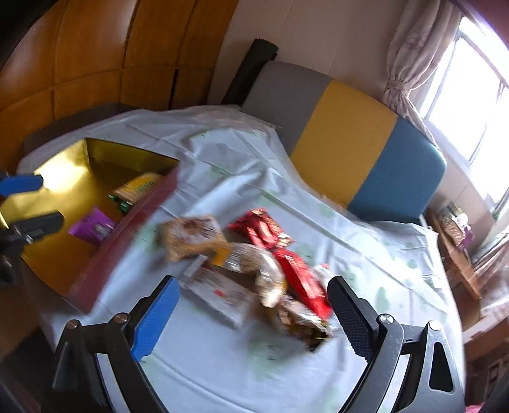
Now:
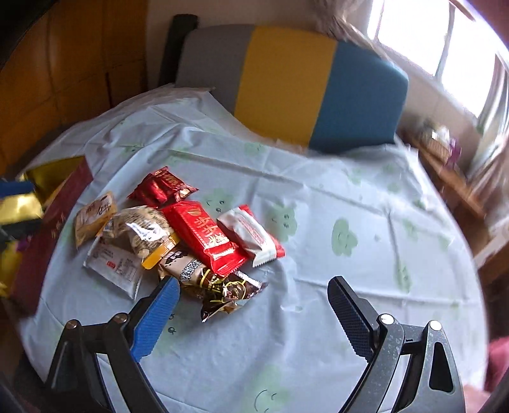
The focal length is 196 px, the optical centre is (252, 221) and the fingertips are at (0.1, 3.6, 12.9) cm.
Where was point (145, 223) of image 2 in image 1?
[270, 266]
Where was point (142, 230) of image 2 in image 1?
[269, 272]
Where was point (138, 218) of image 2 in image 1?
[263, 260]
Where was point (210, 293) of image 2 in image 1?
[315, 332]
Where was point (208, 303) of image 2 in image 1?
[314, 339]
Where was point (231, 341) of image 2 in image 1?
[312, 368]
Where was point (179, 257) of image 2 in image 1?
[293, 301]
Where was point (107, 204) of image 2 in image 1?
[212, 228]
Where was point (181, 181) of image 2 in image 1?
[281, 229]
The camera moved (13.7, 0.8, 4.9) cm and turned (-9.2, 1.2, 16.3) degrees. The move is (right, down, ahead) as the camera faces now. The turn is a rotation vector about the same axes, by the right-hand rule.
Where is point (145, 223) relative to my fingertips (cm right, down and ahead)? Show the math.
In image 1: (270, 266)
Lens distortion: too large to triangulate
Depth ≈ 18.4 cm
Right of the camera ≈ -11.2 cm
Down from the camera ≈ 0.1 cm
Offset = (right, down, depth) - fingertips = (-11.2, 0.1, 18.4) - (0.1, 3.6, 12.9) = (-11.3, -3.5, 5.5) cm
If I closed now, would that point be between the fingertips? no
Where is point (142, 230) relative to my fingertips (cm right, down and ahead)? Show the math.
In image 1: (269, 272)
Lens distortion: too large to triangulate
Depth ≈ 17.7 cm
Right of the camera ≈ -11.2 cm
Down from the camera ≈ 0.9 cm
Offset = (right, down, depth) - fingertips = (-11.2, 0.9, 17.7) - (0.1, 3.6, 12.9) = (-11.3, -2.7, 4.8) cm
If I closed now, would that point be between the fingertips? no
